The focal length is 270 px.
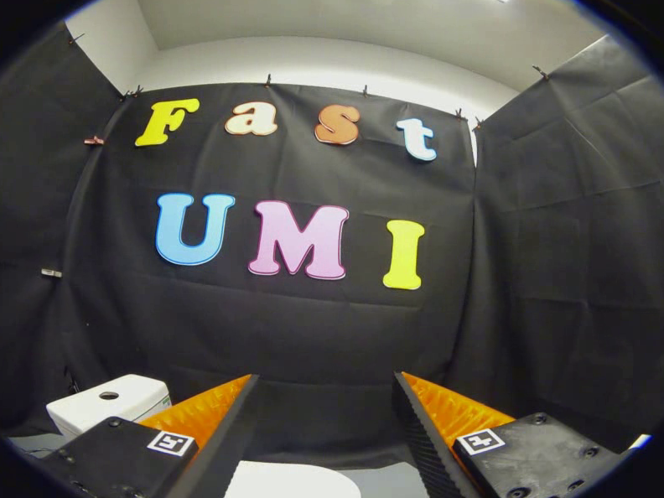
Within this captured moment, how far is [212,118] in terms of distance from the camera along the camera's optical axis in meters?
1.044

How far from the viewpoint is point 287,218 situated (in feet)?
3.351

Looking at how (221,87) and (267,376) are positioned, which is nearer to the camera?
(267,376)

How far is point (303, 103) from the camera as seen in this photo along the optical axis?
1128mm

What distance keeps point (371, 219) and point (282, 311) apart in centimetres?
53.7

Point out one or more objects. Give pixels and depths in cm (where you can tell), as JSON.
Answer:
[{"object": "black cloth wall", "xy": [308, 336], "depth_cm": 95.5}, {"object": "white boxy toilet tank", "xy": [111, 402]}]

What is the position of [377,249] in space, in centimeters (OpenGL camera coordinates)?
(17.9, -0.1, -105.2)

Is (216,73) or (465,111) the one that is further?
(465,111)

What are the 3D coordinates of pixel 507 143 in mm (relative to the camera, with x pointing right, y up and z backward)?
(857, 599, -1013)

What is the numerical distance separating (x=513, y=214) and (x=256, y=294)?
1108 mm

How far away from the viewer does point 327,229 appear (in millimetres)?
1038

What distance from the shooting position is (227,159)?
1.024 meters

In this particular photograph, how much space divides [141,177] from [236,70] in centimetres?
88.9

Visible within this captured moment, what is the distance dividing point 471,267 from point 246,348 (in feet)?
3.370

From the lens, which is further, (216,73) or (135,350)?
(216,73)

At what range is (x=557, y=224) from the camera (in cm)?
72.0

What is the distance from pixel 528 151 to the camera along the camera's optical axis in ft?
2.896

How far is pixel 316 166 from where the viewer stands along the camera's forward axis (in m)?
1.082
